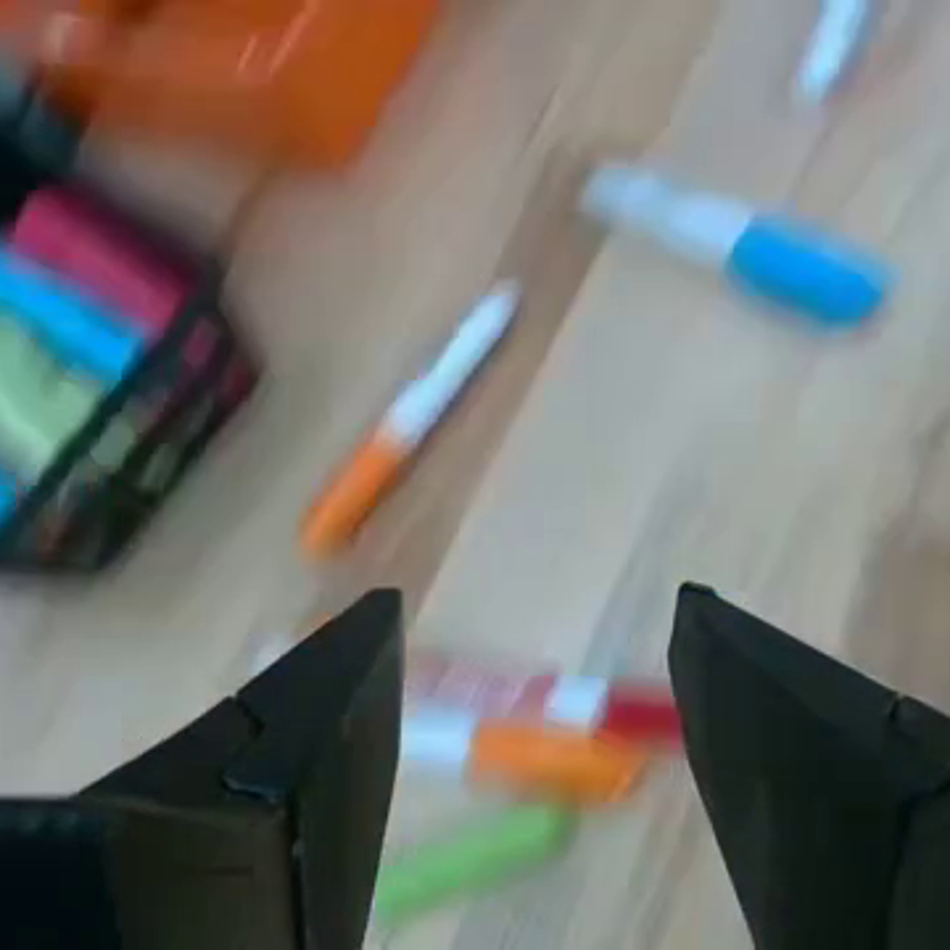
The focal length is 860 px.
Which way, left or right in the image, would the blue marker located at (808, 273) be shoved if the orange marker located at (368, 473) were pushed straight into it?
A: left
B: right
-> B: right
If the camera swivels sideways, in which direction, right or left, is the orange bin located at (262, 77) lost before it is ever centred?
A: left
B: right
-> B: right
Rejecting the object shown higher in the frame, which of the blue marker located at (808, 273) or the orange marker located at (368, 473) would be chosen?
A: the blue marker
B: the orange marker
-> B: the orange marker
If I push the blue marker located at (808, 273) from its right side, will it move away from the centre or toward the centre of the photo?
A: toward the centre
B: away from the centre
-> A: toward the centre
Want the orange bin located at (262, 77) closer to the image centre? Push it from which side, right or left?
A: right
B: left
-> B: left
